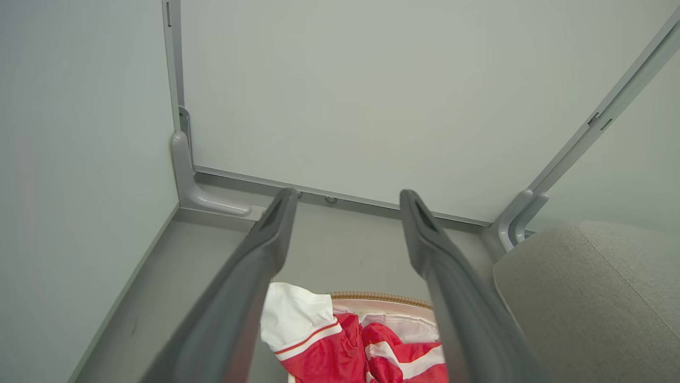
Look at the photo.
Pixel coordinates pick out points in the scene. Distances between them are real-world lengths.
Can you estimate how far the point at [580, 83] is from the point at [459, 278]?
Roughly 76.1 centimeters.
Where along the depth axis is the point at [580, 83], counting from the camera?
Roughly 57.3 centimeters.
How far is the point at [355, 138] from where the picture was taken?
Roughly 63.2 centimeters.
